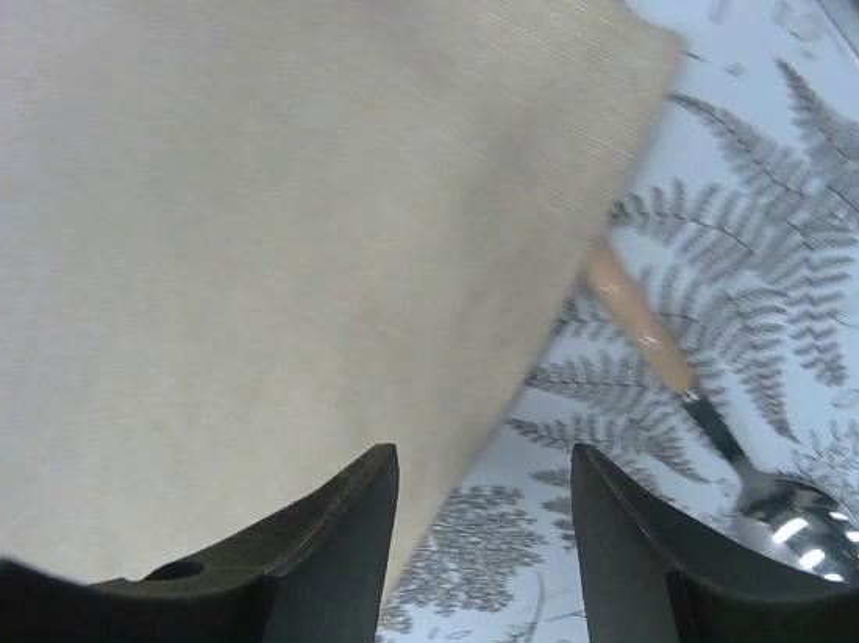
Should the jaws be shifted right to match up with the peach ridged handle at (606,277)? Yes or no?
yes
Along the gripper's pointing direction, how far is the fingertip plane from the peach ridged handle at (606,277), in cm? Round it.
approx. 6 centimeters
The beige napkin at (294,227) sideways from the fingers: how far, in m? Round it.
0.05 meters to the left
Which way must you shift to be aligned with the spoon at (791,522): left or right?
right
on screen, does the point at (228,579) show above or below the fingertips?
below
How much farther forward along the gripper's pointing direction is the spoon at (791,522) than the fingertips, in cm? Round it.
approx. 1 centimeter
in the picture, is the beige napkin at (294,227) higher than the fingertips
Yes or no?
yes
